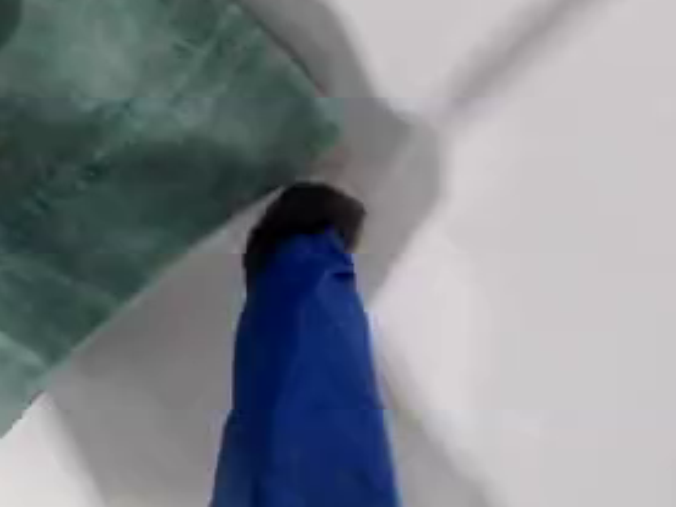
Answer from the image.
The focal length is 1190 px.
viewer distance to the spot at [599, 259]	6.7in.
the spot at [633, 79] → the spot at [599, 259] length	1.1in.
the spot at [616, 203] z distance from camera	6.5in.
the spot at [672, 269] depth estimate	6.6in.
estimated 3D distance, the spot at [672, 269] to the spot at [604, 188]	0.6in.
estimated depth of the spot at [508, 162]	6.5in.
